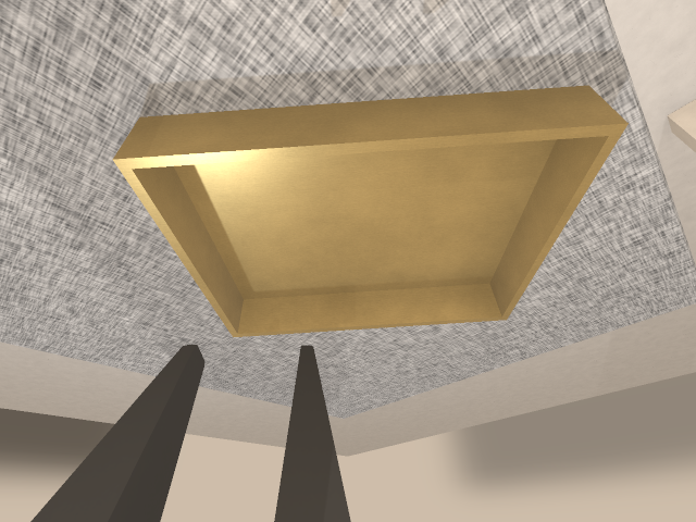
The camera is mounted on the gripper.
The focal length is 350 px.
the tray located at 370,206 to point 117,163 depth separation:
75 millimetres
point 355,268/point 571,302 closer to camera:
point 355,268
distance from the tray located at 370,206 to point 331,472:
183 millimetres
distance from camera to point 257,151:
163 millimetres
point 454,299 camera range:
312 millimetres
point 331,472 depth from viewpoint:
79 millimetres
point-to-point distance point 666,59–point 454,299:
1322 millimetres
point 666,59 camera depth:
1060 millimetres
